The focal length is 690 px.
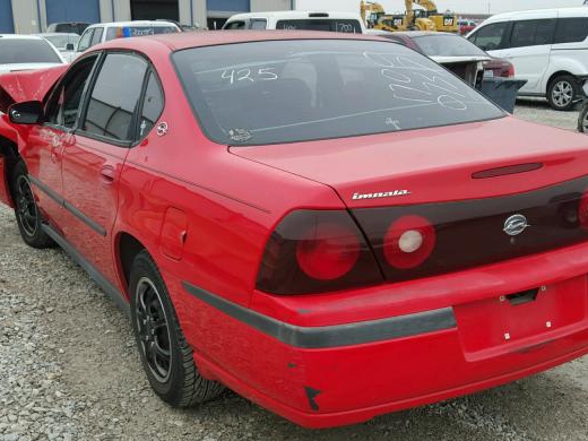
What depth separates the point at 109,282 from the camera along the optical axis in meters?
3.43

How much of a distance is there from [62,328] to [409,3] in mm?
26491

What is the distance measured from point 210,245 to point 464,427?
1311 mm

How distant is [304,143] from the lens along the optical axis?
8.24 feet

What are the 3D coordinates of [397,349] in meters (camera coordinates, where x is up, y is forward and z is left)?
(-0.38, 2.00, -0.30)

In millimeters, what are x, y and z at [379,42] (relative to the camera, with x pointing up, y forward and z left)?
(922, 3578, -442)

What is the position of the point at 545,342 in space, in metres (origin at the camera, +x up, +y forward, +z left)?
(-0.40, 2.26, -0.83)

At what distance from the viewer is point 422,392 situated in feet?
6.82

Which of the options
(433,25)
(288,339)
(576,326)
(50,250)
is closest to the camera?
(288,339)

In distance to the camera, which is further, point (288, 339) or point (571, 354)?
point (571, 354)

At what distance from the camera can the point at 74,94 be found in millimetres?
3963

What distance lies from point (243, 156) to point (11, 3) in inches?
1560

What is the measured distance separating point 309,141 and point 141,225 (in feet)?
2.51

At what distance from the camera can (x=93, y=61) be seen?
3.83 meters

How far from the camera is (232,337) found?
2.22m

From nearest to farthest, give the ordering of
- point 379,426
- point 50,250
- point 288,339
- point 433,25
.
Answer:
point 288,339, point 379,426, point 50,250, point 433,25

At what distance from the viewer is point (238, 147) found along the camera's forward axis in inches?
97.2

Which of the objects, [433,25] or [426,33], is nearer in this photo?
[426,33]

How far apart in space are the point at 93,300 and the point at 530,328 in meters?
2.81

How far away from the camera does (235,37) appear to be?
3.29 m

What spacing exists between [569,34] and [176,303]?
13.2m

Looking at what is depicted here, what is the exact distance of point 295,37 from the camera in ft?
11.0
